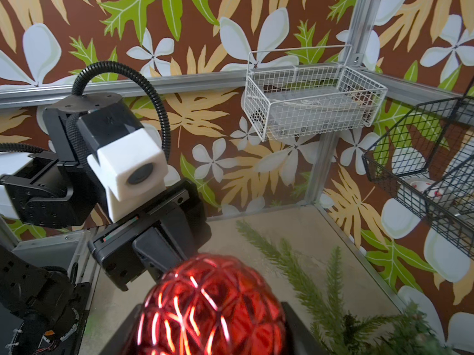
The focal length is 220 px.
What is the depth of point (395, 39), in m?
0.456
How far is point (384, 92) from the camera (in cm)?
44.9
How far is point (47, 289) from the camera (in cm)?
42.5
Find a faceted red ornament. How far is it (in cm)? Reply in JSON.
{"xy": [211, 328], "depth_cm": 6.2}
